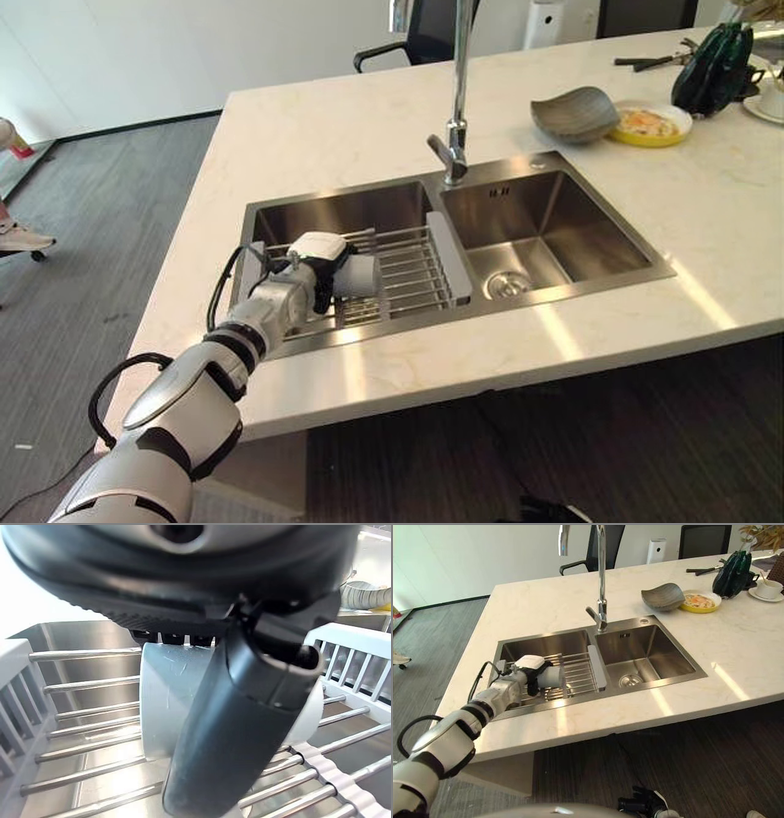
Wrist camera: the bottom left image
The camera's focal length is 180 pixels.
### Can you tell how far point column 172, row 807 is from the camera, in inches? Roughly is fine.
3in

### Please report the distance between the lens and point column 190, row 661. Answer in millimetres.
105mm

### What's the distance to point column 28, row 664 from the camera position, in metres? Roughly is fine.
0.16m

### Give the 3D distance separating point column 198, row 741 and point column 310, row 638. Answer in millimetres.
300mm

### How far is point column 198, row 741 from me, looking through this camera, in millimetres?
65mm

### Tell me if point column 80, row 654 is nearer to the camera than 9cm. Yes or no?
No

